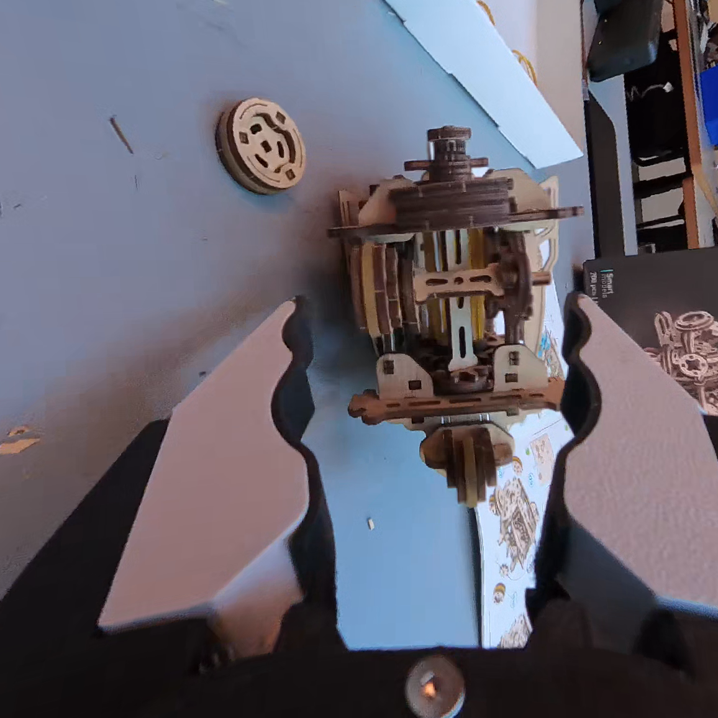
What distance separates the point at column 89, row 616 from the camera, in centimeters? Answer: Roughly 6.8 centimeters.
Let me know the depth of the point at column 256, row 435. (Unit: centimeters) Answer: I'd say 9.1 centimeters.
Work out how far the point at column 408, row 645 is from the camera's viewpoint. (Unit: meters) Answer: Estimated at 0.201 meters.
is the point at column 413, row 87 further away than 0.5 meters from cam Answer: No
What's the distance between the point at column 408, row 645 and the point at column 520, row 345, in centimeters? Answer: It comes to 13.1 centimeters.
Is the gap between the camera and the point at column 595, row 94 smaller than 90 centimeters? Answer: Yes
